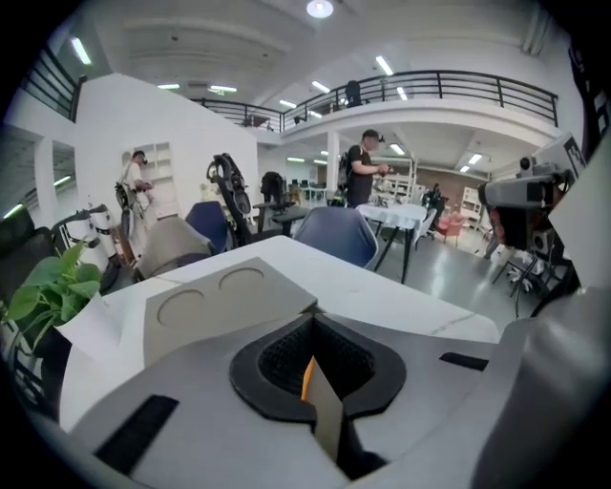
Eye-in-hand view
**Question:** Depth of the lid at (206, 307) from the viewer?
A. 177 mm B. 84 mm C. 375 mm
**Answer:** A

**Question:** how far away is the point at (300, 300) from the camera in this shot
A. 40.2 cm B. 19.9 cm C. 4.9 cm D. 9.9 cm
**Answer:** B

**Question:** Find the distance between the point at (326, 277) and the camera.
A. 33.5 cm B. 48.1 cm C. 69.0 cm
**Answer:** A

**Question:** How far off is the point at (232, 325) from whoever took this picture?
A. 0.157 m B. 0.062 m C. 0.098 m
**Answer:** A

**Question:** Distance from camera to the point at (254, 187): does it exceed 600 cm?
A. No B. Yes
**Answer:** A

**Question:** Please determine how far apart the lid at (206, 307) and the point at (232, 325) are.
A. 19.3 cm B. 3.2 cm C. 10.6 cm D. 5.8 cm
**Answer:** D

